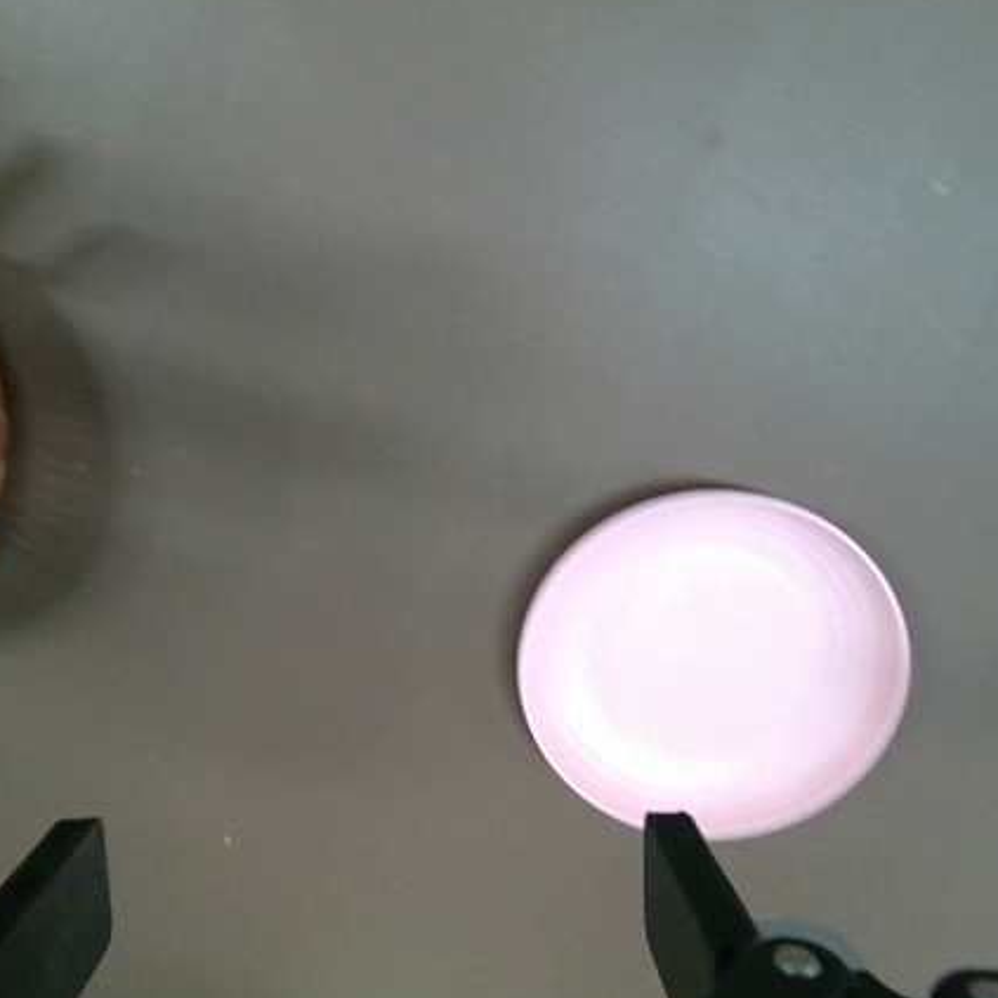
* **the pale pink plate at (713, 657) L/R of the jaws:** Right.
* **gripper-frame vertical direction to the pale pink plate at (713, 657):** Down.
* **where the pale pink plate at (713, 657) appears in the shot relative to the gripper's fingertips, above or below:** Above.
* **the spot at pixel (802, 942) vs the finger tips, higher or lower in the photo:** Lower.
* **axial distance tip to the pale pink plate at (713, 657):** 315 mm.
